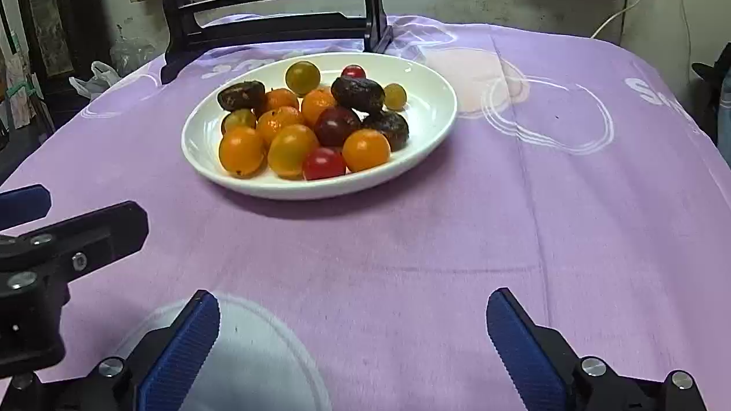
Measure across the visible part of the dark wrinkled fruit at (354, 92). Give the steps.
Real size: about 4.4 cm
Edge pixels: (331, 87), (384, 99)
Size in the image = sqrt((384 - 331)^2 + (99 - 87)^2) = 54 px
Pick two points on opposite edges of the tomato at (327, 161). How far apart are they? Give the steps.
Real size: about 2.8 cm
Edge pixels: (303, 165), (342, 160)
Size in the image = sqrt((342 - 303)^2 + (165 - 160)^2) = 39 px
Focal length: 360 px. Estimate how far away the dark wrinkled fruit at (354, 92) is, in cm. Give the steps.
Depth = focal length * real size / size in the image = 360 * 4.4 / 54 = 29.3 cm
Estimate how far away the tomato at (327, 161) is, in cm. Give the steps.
Depth = focal length * real size / size in the image = 360 * 2.8 / 39 = 25.8 cm
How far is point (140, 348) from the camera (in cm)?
7.5
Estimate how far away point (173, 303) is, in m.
0.205
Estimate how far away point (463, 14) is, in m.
0.953
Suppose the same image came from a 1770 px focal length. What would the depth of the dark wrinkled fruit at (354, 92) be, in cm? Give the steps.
Depth = focal length * real size / size in the image = 1770 * 4.4 / 54 = 144.2 cm
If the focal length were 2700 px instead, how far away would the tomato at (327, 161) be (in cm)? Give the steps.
Depth = focal length * real size / size in the image = 2700 * 2.8 / 39 = 193.8 cm
